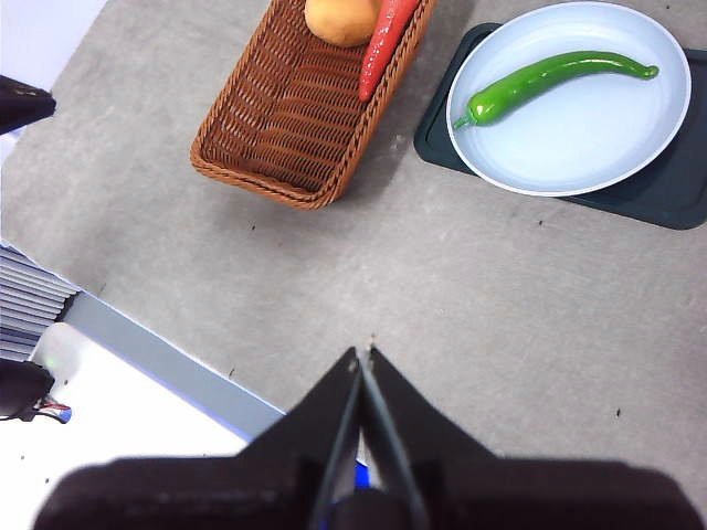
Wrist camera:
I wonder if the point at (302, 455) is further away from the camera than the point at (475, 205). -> No.
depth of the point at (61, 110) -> Looks like 75.6cm.
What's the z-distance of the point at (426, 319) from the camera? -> Somewhere near 45.0cm.
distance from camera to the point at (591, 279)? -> 41.0cm from the camera.
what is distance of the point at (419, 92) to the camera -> Depth: 53.1cm.
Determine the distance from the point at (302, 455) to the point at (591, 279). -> The distance is about 38.6cm.
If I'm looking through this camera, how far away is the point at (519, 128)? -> Its depth is about 46.9cm.
